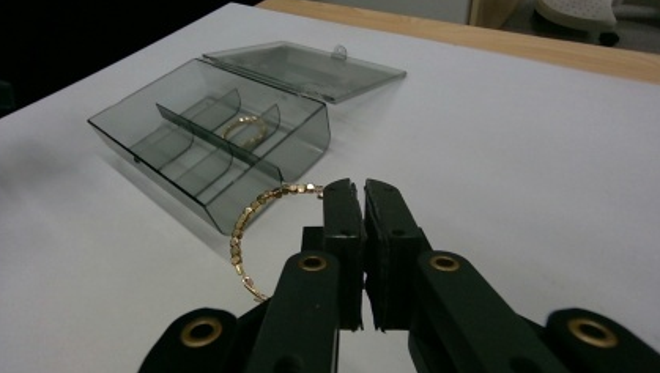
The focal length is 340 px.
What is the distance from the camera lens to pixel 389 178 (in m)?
0.264

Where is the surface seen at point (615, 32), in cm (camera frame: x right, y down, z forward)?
(118.9, -64.4, 142.0)

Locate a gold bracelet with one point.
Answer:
(255, 225)

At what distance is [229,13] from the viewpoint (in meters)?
0.551

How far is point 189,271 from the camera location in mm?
232

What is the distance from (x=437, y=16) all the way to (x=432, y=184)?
1366 millimetres

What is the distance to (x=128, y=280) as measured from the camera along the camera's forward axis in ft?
0.765

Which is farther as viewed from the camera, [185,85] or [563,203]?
[185,85]

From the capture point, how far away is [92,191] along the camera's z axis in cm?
30.3

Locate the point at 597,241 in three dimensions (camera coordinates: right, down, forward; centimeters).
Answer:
(16.2, 3.3, 20.7)

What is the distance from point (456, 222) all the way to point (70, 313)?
0.261 m

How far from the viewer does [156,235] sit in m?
0.258

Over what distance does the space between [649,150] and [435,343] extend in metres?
0.286

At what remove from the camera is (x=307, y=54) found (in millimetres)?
413

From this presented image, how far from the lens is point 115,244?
0.843ft

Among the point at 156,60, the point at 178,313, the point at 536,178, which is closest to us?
the point at 178,313

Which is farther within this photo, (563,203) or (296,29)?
(296,29)

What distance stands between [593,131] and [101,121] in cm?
41.6
